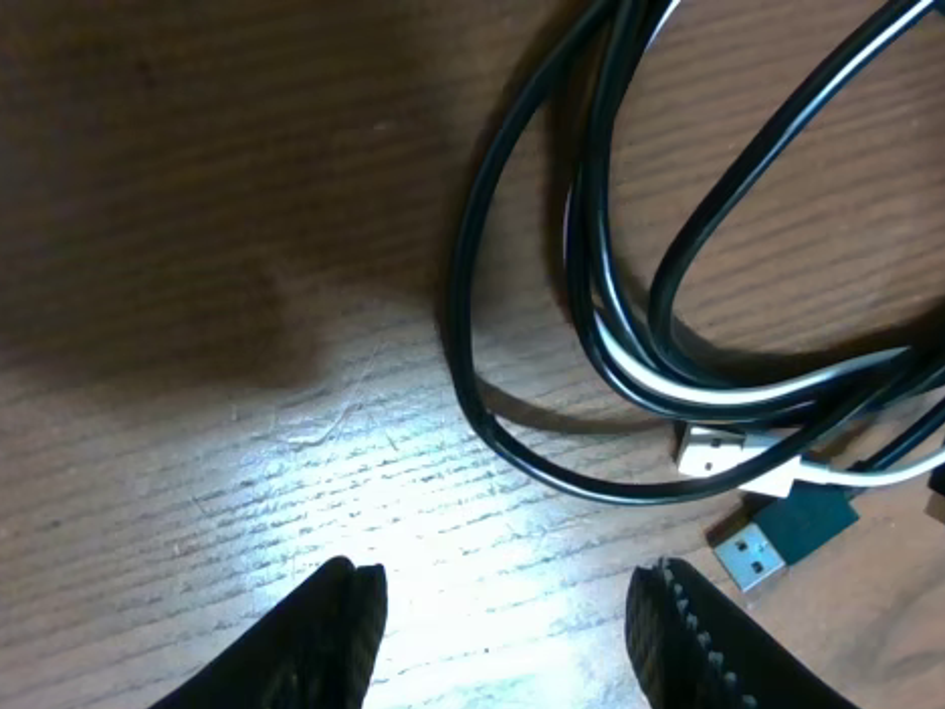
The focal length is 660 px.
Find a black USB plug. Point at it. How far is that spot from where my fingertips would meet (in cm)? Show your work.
Where the fingertips would meet: pixel (500, 596), depth: about 9.5 cm
Black USB plug: pixel (792, 526), depth: about 16.3 cm
Ahead = object depth - fingertip depth = 16.3 - 9.5 = 6.8 cm
Right of the fingertips: about 7.2 cm
Down from the fingertips: about 0.7 cm
Straight-line distance = sqrt(ahead^2 + right^2 + down^2) = sqrt(6.8^2 + 7.2^2 + 0.7^2) = 9.9 cm
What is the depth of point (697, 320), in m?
0.144
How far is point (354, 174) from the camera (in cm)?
11.7
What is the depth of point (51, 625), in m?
0.124
